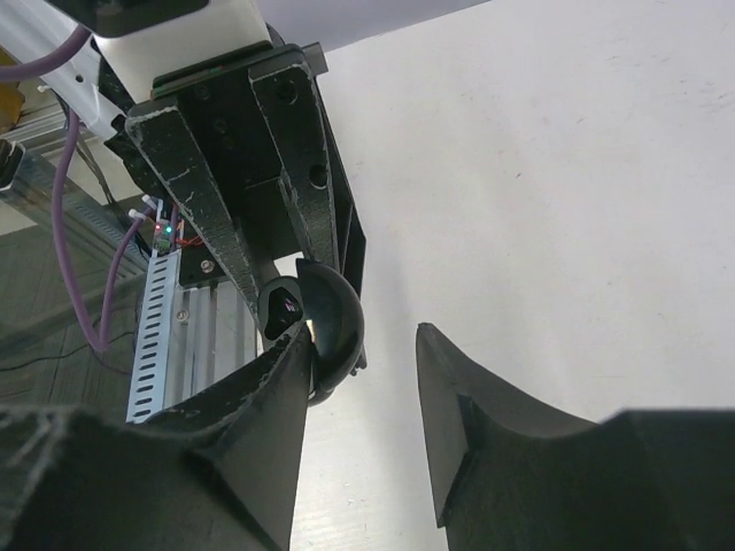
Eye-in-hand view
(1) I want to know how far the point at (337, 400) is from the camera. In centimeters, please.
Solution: 36.5 centimeters
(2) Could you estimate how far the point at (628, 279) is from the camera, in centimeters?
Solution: 35.6 centimeters
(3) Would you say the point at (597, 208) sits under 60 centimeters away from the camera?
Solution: Yes
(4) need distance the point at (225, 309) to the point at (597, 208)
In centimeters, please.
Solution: 35.9 centimeters
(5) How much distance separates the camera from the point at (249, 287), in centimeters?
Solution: 18.2 centimeters
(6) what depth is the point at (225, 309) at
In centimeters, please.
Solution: 44.1 centimeters
